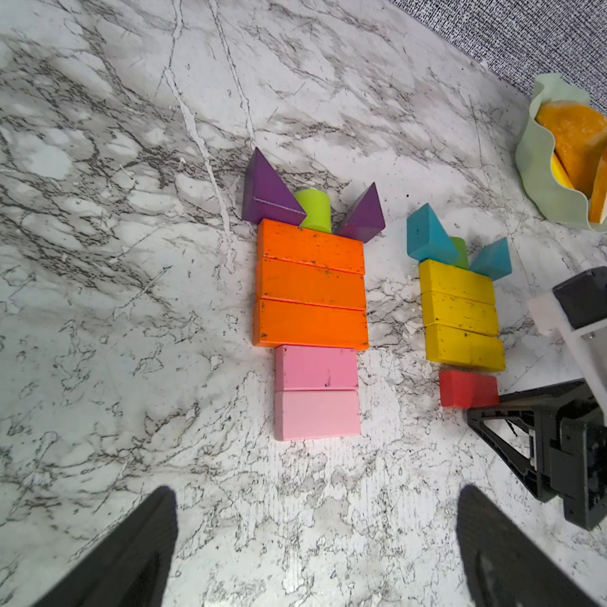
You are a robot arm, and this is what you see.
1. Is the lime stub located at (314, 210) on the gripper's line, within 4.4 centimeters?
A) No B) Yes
B
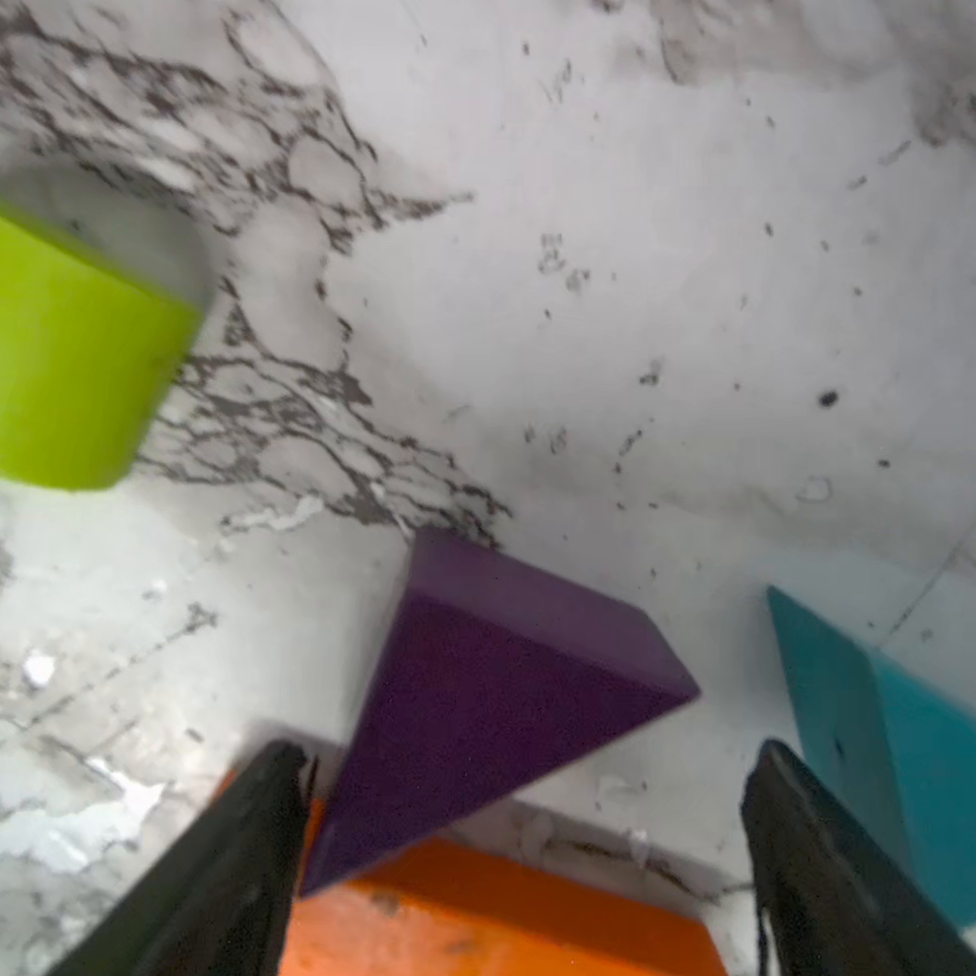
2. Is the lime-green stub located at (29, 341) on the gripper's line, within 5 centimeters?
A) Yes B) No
B
